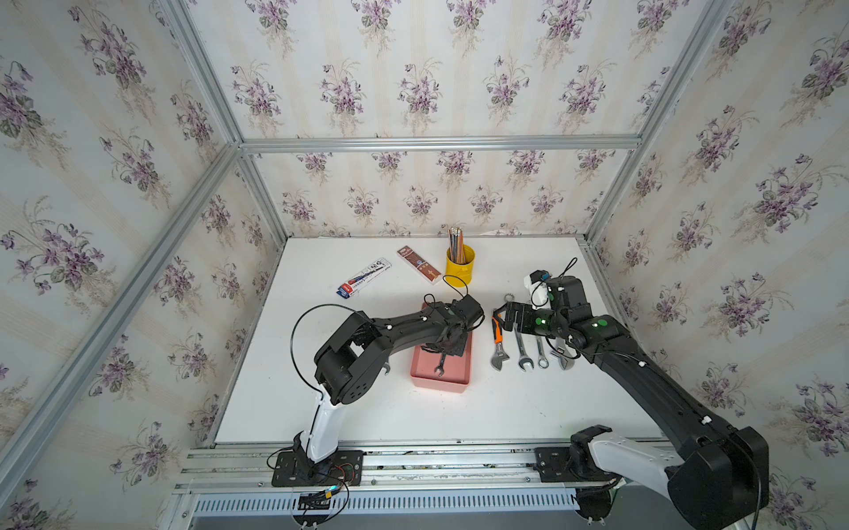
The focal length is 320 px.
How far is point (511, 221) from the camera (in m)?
1.232
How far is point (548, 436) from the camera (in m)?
0.799
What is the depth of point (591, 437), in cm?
65.4
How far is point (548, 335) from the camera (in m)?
0.687
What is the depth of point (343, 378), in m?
0.508
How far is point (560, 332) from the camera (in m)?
0.647
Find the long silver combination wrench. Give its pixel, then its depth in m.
(525, 359), 0.918 m
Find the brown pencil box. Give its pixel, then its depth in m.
(432, 275), 1.101 m
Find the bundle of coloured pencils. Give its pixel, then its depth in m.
(458, 254), 1.033 m
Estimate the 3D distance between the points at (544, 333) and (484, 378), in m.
0.275
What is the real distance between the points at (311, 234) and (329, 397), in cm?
84.9
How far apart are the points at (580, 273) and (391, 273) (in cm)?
66.4
